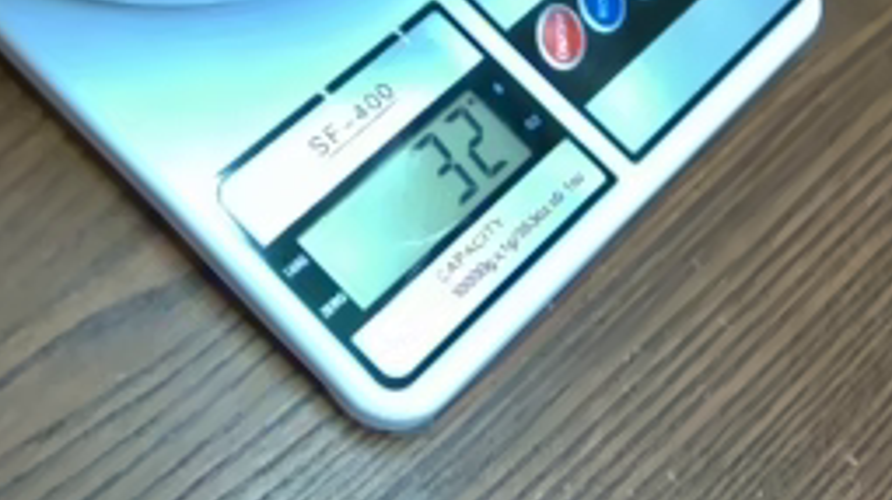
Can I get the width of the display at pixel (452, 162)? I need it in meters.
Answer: 0.019 metres
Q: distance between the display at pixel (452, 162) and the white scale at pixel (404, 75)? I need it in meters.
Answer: 0.022 metres
